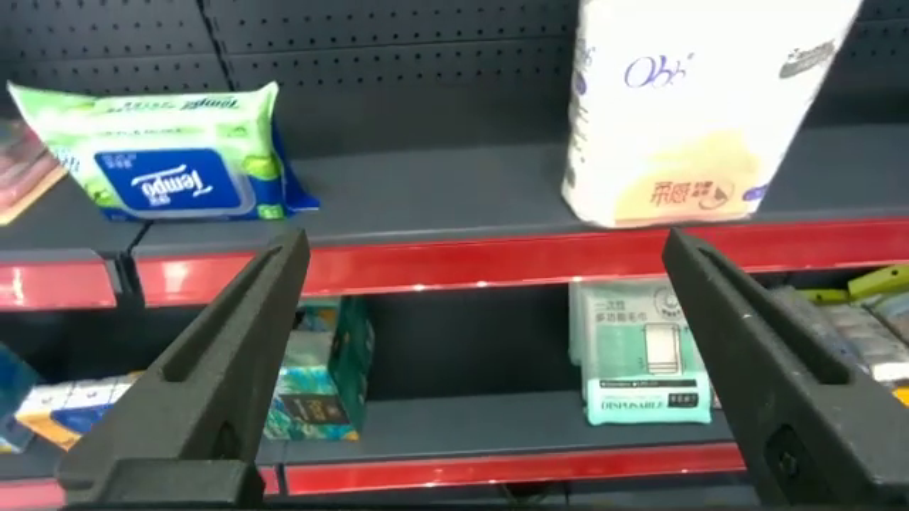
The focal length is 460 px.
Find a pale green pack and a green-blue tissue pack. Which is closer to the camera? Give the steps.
Pale green pack: at (646, 369), depth ~ 64.4 cm
Green-blue tissue pack: at (164, 149), depth ~ 33.4 cm
Compare the depths: 33.4 < 64.4
Answer: green-blue tissue pack
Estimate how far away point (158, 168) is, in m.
0.343
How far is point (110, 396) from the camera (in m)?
0.546
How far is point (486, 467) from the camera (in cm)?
61.6
